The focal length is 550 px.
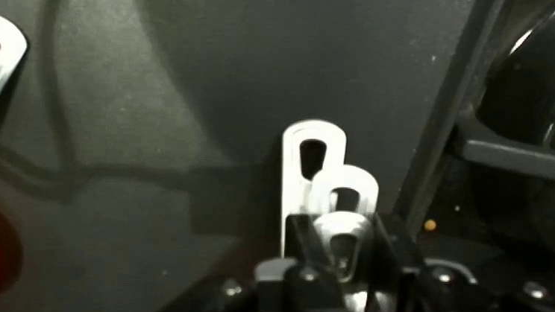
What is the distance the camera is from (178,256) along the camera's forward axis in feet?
0.680

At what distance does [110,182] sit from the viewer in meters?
0.195

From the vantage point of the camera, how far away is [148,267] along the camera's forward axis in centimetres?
20.9

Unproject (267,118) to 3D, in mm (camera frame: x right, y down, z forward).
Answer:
(-4, -13, 188)

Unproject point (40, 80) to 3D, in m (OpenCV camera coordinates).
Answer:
(-0.079, -0.025, 0.180)

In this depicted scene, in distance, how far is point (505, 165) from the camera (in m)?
0.188

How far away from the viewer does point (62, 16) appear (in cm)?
17.3

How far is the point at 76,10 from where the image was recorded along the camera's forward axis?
17.3 centimetres

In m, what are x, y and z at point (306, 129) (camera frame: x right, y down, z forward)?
(0.009, -0.009, 0.186)

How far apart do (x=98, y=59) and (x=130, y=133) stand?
0.087ft

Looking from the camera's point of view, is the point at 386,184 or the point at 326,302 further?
the point at 386,184

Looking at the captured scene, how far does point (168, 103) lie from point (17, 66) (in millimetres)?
50

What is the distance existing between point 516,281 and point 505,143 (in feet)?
0.451

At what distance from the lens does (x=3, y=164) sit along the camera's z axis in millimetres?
191

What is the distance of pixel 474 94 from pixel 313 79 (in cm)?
5.6

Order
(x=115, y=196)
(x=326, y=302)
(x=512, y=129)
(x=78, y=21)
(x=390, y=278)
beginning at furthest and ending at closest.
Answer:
(x=512, y=129)
(x=115, y=196)
(x=78, y=21)
(x=390, y=278)
(x=326, y=302)

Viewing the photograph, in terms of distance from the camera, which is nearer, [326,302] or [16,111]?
[326,302]

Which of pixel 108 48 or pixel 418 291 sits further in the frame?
pixel 108 48

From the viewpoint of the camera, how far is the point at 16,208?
0.198 metres

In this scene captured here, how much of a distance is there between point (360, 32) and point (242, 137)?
52mm

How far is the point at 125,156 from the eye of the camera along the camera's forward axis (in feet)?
0.628

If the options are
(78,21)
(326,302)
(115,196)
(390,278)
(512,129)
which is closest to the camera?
(326,302)

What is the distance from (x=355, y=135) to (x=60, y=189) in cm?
10.8
